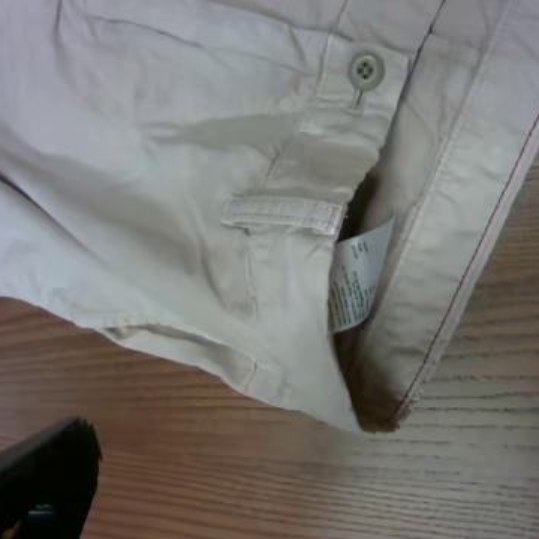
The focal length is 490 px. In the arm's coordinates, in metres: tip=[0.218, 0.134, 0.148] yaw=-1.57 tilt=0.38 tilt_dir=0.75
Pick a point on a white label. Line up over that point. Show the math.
White label: pixel (360, 252)
Spot straight below the gripper: (406, 290)
Offset right in the image ~ -0.016 m
Offset up in the image ~ 0.024 m
Image right, in the arm's axes = (cos(yaw), sin(yaw)) = (cos(-1.57), sin(-1.57)) = (0.001, -1.000)
Image up, in the arm's axes = (-sin(yaw), cos(yaw)) = (1.000, 0.001)
Move = offset right * image right + offset up * image up = -0.016 * (0.001, -1.000) + 0.024 * (1.000, 0.001) = (0.024, 0.016) m
Goal = tip + move = (0.218, 0.134) + (0.024, 0.016) = (0.242, 0.150) m
Distance to move = sqrt(0.024**2 + 0.016**2) = 0.029 m
Lined up to begin with (within 0.02 m)? 0.029 >= 0.02, so no
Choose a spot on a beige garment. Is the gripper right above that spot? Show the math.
Beige garment: pixel (116, 150)
Spot straight below the gripper: (406, 290)
Offset right in the image ~ -0.172 m
Offset up in the image ~ 0.072 m
Image right, in the arm's axes = (cos(yaw), sin(yaw)) = (cos(-1.57), sin(-1.57)) = (0.001, -1.000)
Image up, in the arm's axes = (-sin(yaw), cos(yaw)) = (1.000, 0.001)
Move = offset right * image right + offset up * image up = -0.172 * (0.001, -1.000) + 0.072 * (1.000, 0.001) = (0.072, 0.172) m
Goal = tip + move = (0.218, 0.134) + (0.072, 0.172) = (0.290, 0.306) m
Distance to move = sqrt(0.072**2 + 0.172**2) = 0.186 m
Lined up (within 0.02 m)? 0.186 >= 0.02, so no
